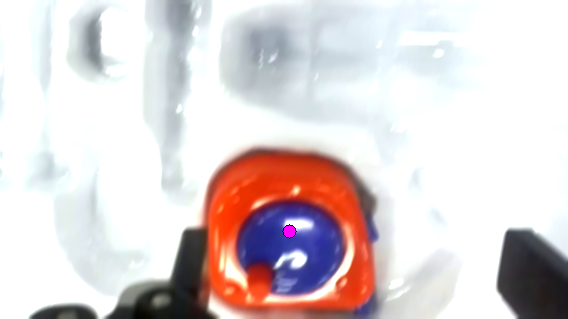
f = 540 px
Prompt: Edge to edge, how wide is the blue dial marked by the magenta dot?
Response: 0.034 meters

